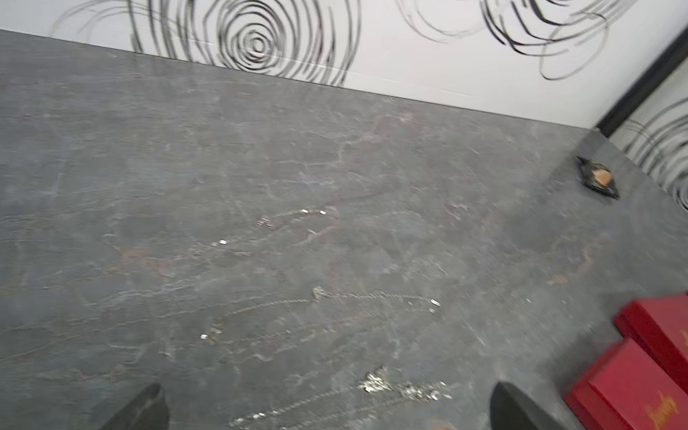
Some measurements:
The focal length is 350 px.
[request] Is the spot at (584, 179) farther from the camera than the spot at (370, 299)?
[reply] yes
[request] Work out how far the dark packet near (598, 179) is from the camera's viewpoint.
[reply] 56.0cm
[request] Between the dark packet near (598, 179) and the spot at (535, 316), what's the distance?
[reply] 33.0cm
